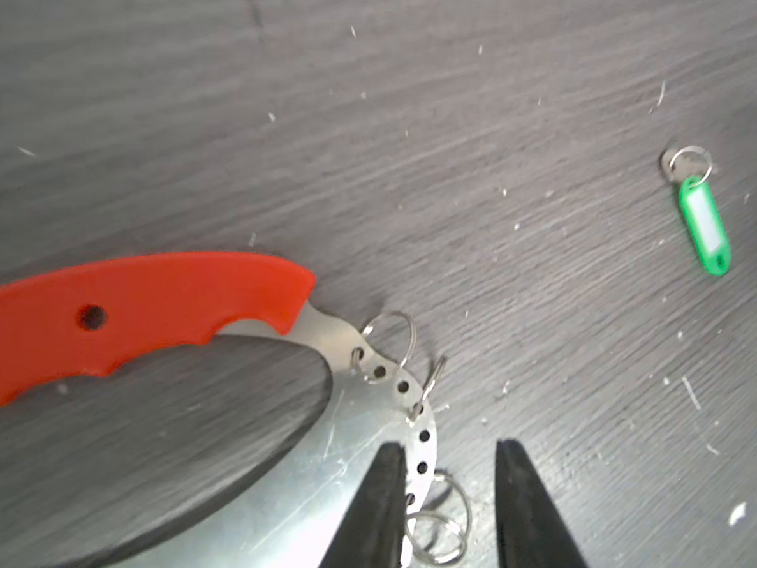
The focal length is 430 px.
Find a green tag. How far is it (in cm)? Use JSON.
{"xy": [701, 215], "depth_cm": 21.0}
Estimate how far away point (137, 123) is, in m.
0.131
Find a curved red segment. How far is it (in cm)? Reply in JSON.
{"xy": [72, 321], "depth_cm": 11.6}
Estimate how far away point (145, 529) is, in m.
0.118
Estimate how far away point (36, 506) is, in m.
0.111
